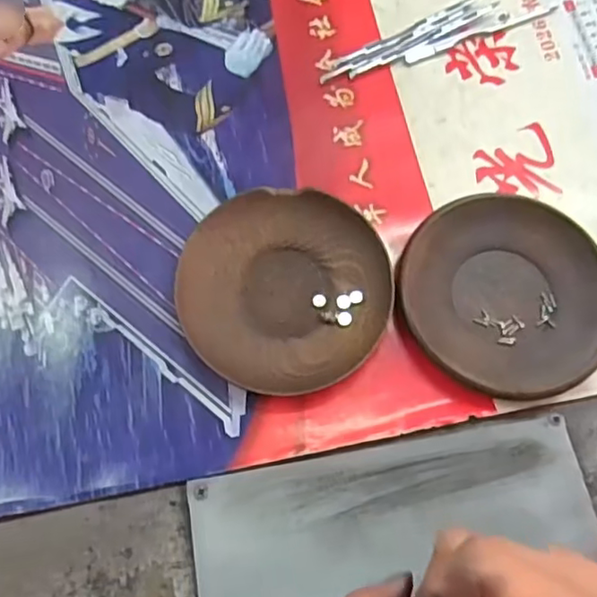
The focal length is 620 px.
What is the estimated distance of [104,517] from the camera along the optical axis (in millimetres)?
311

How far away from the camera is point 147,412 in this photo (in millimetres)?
325

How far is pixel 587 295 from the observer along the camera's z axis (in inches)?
13.27

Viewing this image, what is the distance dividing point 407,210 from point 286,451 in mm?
156

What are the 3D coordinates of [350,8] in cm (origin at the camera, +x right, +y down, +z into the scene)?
(3.5, -19.5, 41.2)

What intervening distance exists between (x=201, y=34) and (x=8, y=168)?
0.15 meters

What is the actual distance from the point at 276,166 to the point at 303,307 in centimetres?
9.3

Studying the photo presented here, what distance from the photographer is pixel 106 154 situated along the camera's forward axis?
0.37 metres

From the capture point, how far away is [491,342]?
0.34 meters

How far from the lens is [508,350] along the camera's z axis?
0.33 metres

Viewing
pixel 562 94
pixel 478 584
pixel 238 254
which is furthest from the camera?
pixel 562 94

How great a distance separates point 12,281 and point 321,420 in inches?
7.52

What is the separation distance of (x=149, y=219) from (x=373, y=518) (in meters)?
0.21

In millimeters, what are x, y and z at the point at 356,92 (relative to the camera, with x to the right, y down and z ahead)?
(37, -131, 391)

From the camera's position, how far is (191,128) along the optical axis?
0.38 meters

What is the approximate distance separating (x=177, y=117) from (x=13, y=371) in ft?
0.58

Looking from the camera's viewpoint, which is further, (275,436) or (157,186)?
(157,186)

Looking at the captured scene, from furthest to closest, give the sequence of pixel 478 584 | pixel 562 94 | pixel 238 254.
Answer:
pixel 562 94 > pixel 238 254 > pixel 478 584

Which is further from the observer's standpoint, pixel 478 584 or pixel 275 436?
pixel 275 436

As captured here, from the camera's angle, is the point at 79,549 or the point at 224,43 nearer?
the point at 79,549

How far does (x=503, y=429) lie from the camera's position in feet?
1.06

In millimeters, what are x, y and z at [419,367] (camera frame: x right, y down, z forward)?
(66, 38, 338)

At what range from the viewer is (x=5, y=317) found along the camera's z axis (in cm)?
34.0
